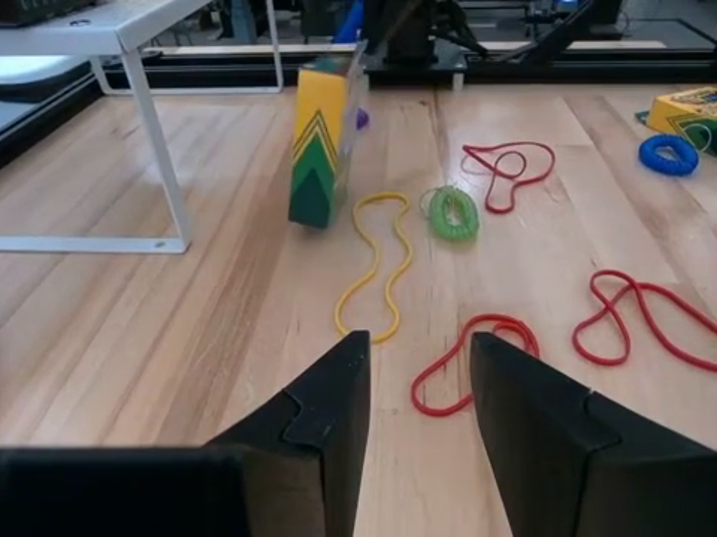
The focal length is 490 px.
**Question:** What's the depth of pixel (356, 454) in this frame?
[a] 8.7 centimetres
[b] 17.6 centimetres
**Answer:** [a] 8.7 centimetres

**Question:** How far away from the viewer does pixel (38, 142) sit?
[a] 47.9 centimetres
[b] 31.7 centimetres
**Answer:** [a] 47.9 centimetres

**Question:** Checking: how far is pixel (211, 169) from my camera right now?
[a] 69.8 centimetres
[b] 41.8 centimetres
**Answer:** [b] 41.8 centimetres

**Question:** Check whether the distance from the camera to pixel (342, 472) is below 3 centimetres.
[a] No
[b] Yes
**Answer:** [a] No

**Question:** Quick one: depth of pixel (404, 248)?
[a] 31.7 centimetres
[b] 57.7 centimetres
**Answer:** [a] 31.7 centimetres

**Question:** I want to know how far pixel (147, 470) is from the camera.
[a] 3.5 centimetres
[b] 2.1 centimetres
**Answer:** [a] 3.5 centimetres

**Question:** Where along the depth axis is pixel (672, 418), counting from the camera?
[a] 41.5 centimetres
[b] 83.1 centimetres
[c] 10.4 centimetres
[d] 20.8 centimetres
**Answer:** [d] 20.8 centimetres

